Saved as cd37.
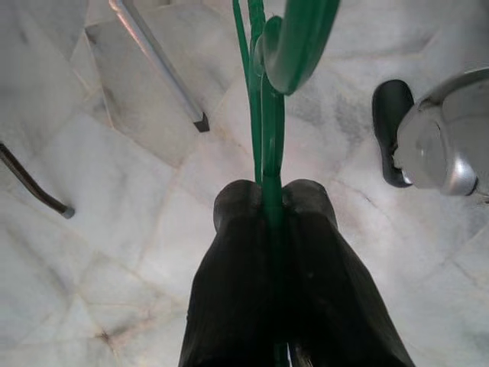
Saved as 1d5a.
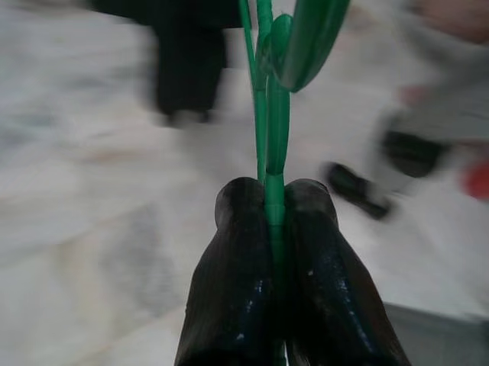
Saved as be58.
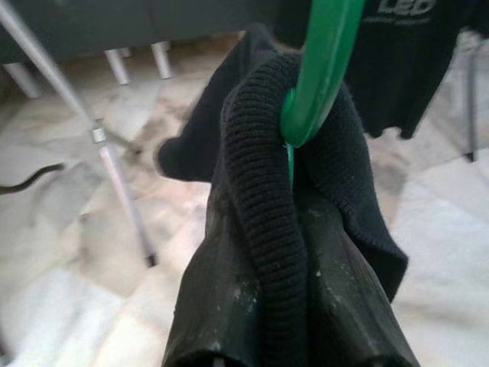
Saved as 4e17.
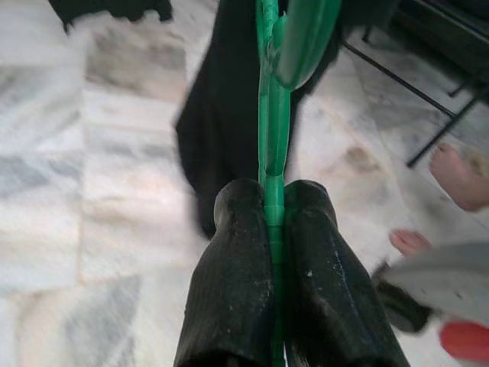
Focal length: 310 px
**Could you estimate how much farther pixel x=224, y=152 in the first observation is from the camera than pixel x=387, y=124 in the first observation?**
8.7 centimetres

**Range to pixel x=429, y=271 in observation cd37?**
59.6 centimetres

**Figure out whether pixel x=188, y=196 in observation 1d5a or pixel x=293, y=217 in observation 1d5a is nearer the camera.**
pixel x=293, y=217 in observation 1d5a

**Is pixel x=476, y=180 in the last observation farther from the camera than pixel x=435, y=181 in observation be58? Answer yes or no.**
no

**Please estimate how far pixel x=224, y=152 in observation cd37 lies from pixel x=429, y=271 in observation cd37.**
46.9 centimetres

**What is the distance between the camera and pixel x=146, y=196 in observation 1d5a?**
73.8 centimetres

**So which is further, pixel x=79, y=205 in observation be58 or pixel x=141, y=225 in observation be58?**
pixel x=79, y=205 in observation be58

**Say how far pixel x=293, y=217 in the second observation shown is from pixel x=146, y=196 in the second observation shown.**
70.8 centimetres

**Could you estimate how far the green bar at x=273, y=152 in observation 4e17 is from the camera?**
8.2 centimetres

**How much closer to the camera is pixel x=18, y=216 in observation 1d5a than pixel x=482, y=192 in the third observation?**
17.8 centimetres

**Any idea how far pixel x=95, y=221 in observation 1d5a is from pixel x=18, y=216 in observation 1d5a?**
18.7 centimetres

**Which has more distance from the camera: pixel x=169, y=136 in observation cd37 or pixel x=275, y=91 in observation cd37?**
pixel x=169, y=136 in observation cd37

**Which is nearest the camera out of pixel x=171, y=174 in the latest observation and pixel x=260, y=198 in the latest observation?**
pixel x=260, y=198 in the latest observation

